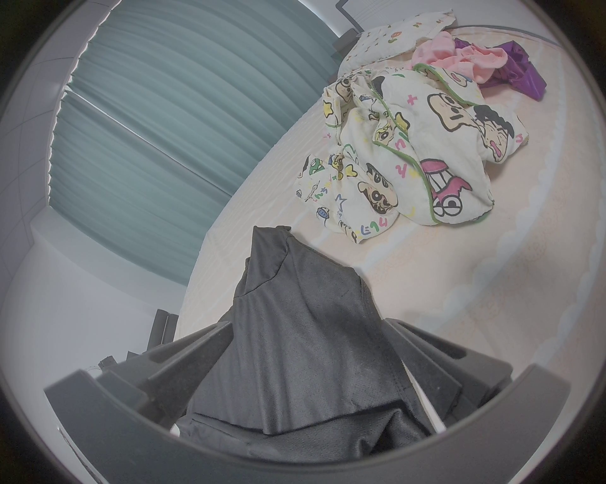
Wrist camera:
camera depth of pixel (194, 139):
1047 mm
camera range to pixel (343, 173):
194 mm
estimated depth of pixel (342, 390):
101 mm
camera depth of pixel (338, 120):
175 mm
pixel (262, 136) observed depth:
1196 mm
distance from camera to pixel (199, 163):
1187 mm
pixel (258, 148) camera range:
1249 mm
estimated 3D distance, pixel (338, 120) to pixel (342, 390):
282 mm
